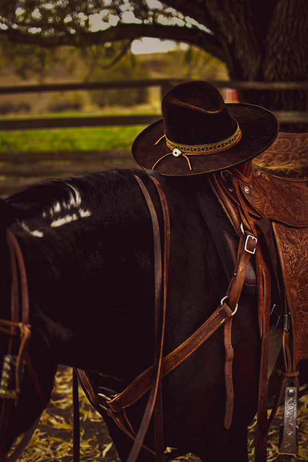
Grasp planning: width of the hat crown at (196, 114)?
~15.8 centimetres
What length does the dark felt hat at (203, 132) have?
~35.4 centimetres
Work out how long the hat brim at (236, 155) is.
~36.5 centimetres
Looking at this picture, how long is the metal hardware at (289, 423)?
~17.3 centimetres
